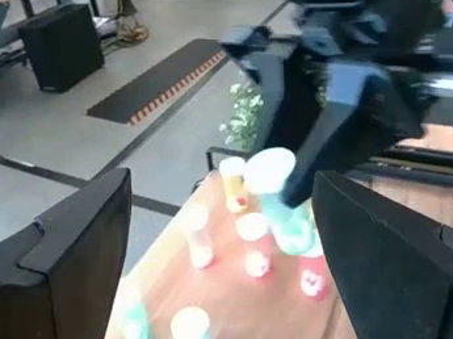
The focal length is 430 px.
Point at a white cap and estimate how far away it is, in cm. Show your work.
Position in the image: (269, 167)
Edge pixels: (244, 170), (292, 170)
Span in the image = 292 − 244 = 48 px
True span ≈ 2.7 cm
Distance from the camera = focal length × true span ÷ span in the image = 430 × 2.7 ÷ 48 = 24.2 cm
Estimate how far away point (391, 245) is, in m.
0.073
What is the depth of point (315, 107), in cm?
29.0
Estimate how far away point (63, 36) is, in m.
3.357
